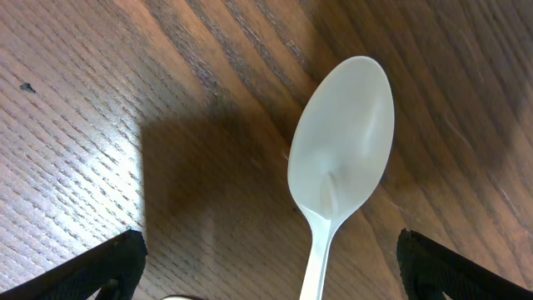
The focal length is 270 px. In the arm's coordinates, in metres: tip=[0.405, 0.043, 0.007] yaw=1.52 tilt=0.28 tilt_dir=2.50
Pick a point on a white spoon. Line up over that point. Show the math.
White spoon: pixel (343, 136)
Spot straight below the gripper: (259, 221)
Error right in the picture ≈ 0.032 m
Error up in the picture ≈ 0.037 m
Picture right, in the arm's axes = (cos(yaw), sin(yaw)) = (cos(1.52), sin(1.52)) = (0.051, 0.999)
Picture up, in the arm's axes = (-sin(yaw), cos(yaw)) = (-0.999, 0.051)
Move = error right × picture right + error up × picture up = 0.032 × (0.051, 0.999) + 0.037 × (-0.999, 0.051) = (-0.035, 0.034) m
Target = tip + move = (0.405, 0.043) + (-0.035, 0.034) = (0.370, 0.077) m
Distance to move = √((-0.035)² + 0.034²) = 0.049 m
Lined up already (within 0.02 m)? 0.049 ≥ 0.02, so no
